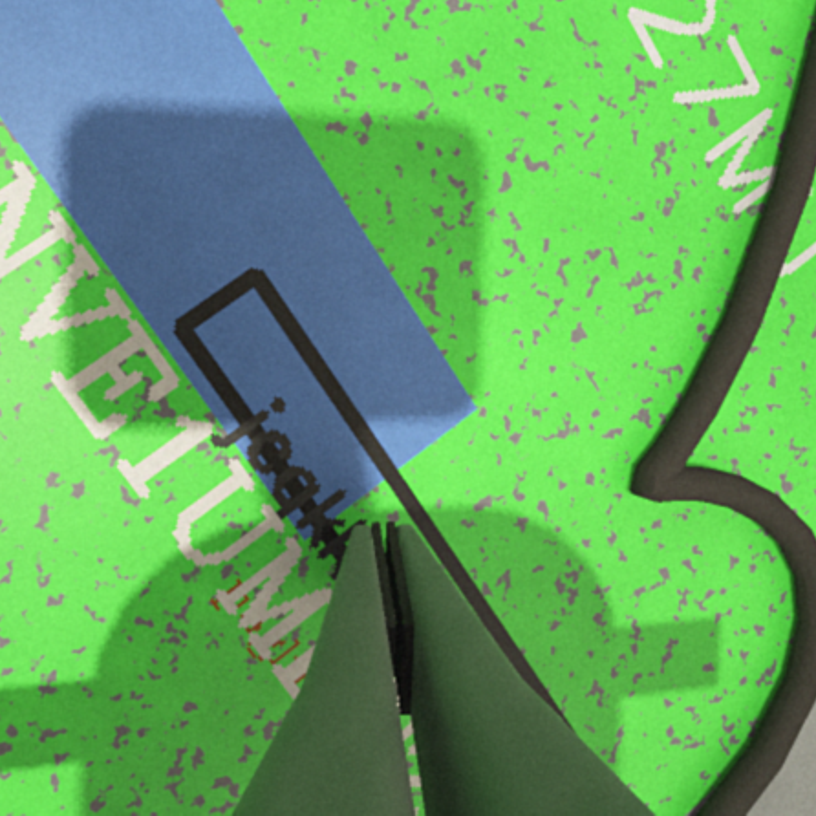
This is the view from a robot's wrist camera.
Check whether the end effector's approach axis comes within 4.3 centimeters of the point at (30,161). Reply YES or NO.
NO
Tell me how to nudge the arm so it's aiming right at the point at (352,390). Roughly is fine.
Move the gripper 0 centimeters left and 2 centimeters up.
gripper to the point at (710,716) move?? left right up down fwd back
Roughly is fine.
6 centimeters right, 4 centimeters down and 1 centimeter forward to get there.
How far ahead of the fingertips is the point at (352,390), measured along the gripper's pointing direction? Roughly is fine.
1 centimeter from the fingertips.
